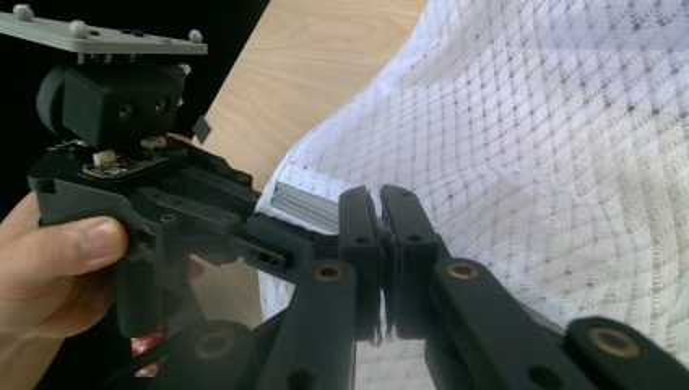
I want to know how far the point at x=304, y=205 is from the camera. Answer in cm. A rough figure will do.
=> 11
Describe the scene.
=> A white mesh fabric item with a grey strip along part of its edge lies on a light wooden surface. Dark gripper jaws reach in from the bottom, and on the left a hand holds another black gripper device with small pale balls on top.
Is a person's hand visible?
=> Yes, a hand is visible on the left.
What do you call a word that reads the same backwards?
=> A palindrome
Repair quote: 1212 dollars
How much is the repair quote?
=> The repair quote is 1212 dollars.
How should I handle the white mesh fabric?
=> Grip it gently by an edge and avoid pulling hard, so the open mesh doesn't snag or stretch.
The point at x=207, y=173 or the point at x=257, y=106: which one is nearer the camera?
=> point at x=207, y=173
